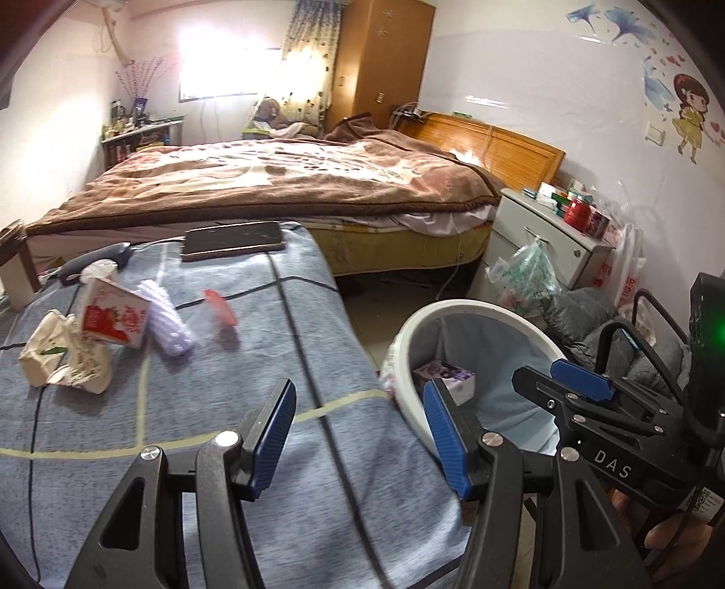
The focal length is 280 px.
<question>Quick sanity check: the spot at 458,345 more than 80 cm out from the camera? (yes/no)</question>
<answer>no</answer>
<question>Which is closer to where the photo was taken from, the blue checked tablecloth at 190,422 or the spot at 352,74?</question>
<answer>The blue checked tablecloth at 190,422 is nearer.</answer>
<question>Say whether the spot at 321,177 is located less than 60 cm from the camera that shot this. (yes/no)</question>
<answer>no</answer>
